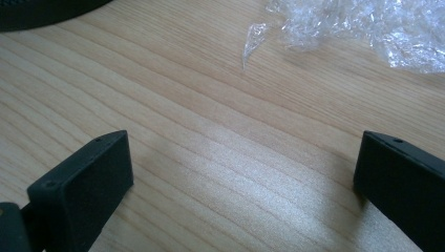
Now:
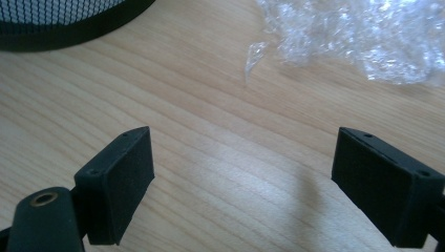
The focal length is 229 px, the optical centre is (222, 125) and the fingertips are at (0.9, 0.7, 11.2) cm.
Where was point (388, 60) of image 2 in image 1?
[413, 44]
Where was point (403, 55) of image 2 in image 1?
[431, 38]
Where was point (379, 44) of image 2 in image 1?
[401, 26]
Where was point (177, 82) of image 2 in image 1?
[164, 68]
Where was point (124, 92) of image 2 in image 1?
[101, 79]
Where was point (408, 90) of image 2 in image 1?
[435, 81]
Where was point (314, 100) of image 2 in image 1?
[323, 91]
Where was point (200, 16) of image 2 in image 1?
out of view
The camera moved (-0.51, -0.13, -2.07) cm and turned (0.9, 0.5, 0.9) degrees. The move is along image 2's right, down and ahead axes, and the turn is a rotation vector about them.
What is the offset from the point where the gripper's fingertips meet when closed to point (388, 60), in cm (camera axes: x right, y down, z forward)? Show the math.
Match in image 1: (413, 44)
Lens distortion: small
With the camera's turn undone = (413, 44) rotated by (-0.9, -0.5, -0.9) degrees = (407, 46)
Shift in x = 407 - 388 = 19 px
Pixels from centre = 407 - 222 = 185 px
Depth = (focal length * move right - pixels from centre * move ahead) / shift = (229 * (-0.51) - 185 * (-2.07)) / 19 = (-116.79 - (-382.95)) / 19 = 266.16 / 19 = 14.0 cm
Right of the camera: about 10.3 cm
Down from the camera: about -4.0 cm
Offset = (right, down, depth) - fingertips = (10.3, -4.0, 14.0) - (0.9, 0.7, 11.2) = (9.4, -4.7, 2.8) cm
Would closing now pinch that exact spot? no
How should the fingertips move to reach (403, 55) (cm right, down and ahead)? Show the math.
Match in image 1: (431, 38)
Lens distortion: small
With the camera's turn undone = (431, 38) rotated by (-0.9, -0.5, -0.9) degrees = (425, 40)
Shift in x = 425 - 403 = 22 px
Pixels from centre = 425 - 222 = 203 px
Depth = (focal length * move right - pixels from centre * move ahead) / shift = (229 * (-0.51) - 203 * (-2.07)) / 22 = (-116.79 - (-420.21)) / 22 = 303.42 / 22 = 13.8 cm
Right of the camera: about 11.1 cm
Down from the camera: about -4.3 cm
Offset = (right, down, depth) - fingertips = (11.1, -4.3, 13.8) - (0.9, 0.7, 11.2) = (10.2, -5.0, 2.6) cm
Would closing now pinch that exact spot? no
